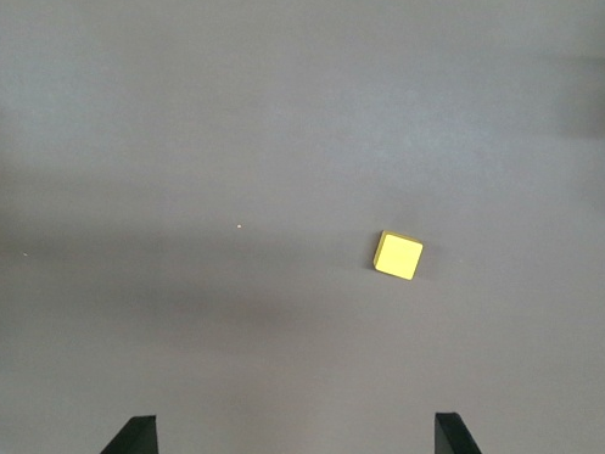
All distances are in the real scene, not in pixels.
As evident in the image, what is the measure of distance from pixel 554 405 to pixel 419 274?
0.28 meters

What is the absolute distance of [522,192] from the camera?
0.62m

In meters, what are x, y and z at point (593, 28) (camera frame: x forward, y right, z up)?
(0.593, 0.373, 0.255)

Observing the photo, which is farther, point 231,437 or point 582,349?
point 231,437

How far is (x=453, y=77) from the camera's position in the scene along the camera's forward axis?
2.020ft

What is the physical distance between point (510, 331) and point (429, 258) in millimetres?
158

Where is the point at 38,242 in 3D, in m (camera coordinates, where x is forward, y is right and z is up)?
(0.694, -0.379, -0.024)

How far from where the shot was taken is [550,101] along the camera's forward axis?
607mm

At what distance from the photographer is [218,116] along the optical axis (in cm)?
65.0

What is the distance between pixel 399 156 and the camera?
633 mm

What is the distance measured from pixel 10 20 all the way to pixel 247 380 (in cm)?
59.0

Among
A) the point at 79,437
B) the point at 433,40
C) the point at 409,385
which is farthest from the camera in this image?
the point at 79,437

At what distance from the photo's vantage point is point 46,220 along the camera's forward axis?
689 millimetres

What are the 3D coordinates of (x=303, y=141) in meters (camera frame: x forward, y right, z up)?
(0.643, 0.002, 0.114)

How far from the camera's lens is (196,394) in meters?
0.70

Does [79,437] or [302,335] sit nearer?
[302,335]

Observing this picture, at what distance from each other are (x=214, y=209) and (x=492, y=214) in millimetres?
382

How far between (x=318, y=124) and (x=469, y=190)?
0.22m

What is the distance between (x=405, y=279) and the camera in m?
0.65

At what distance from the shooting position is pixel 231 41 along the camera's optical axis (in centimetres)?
63.7

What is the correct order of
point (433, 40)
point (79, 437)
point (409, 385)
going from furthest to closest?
point (79, 437)
point (409, 385)
point (433, 40)

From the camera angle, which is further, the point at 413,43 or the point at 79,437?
the point at 79,437

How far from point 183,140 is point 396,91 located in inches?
11.58
